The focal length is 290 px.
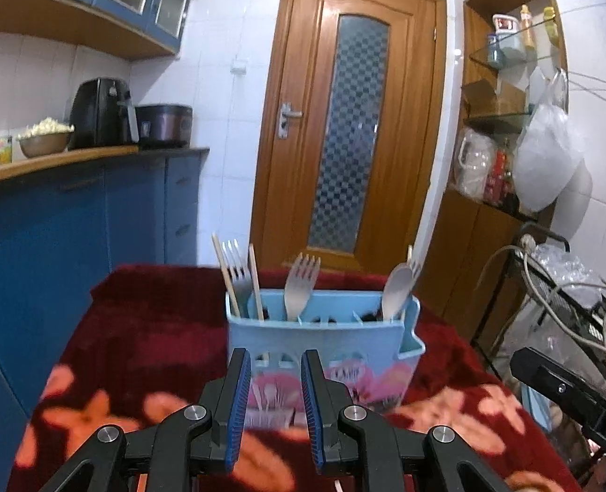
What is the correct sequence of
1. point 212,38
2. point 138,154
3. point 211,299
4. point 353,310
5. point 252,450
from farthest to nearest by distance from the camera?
point 212,38
point 138,154
point 211,299
point 353,310
point 252,450

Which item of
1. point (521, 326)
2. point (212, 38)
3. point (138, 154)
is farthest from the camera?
point (212, 38)

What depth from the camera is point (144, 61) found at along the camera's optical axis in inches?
46.08

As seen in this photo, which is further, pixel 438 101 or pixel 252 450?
pixel 438 101

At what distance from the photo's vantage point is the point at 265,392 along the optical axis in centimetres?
21.3

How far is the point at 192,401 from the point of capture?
24.8 centimetres

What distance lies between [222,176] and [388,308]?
4.250 ft

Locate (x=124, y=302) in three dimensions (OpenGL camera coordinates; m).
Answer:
(-0.257, -0.076, -0.357)

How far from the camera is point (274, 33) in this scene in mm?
1158

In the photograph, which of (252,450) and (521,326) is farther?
(521,326)

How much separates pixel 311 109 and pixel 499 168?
2.876ft

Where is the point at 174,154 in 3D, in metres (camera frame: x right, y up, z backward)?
(-0.495, 0.374, -1.026)

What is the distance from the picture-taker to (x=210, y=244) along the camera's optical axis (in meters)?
1.53

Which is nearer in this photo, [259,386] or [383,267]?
[259,386]

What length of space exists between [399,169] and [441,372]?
3.946ft

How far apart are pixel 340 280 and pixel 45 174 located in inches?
25.74

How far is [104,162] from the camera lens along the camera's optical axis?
24.24 inches

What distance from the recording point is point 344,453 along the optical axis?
0.06m

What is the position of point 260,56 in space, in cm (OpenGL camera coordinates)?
(-18.3, 95.0, -120.5)

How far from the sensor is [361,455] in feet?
0.19

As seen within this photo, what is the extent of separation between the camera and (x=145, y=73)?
1.20m

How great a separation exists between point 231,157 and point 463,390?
53.83 inches

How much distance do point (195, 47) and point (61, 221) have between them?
1.19m
